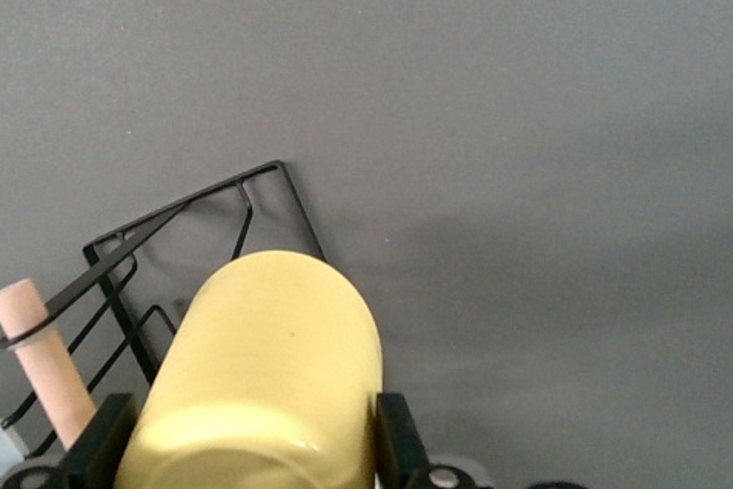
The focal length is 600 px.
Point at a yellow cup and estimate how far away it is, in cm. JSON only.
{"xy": [245, 479], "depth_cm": 12.1}
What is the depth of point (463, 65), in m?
0.319
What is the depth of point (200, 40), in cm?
33.1
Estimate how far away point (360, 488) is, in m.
0.125
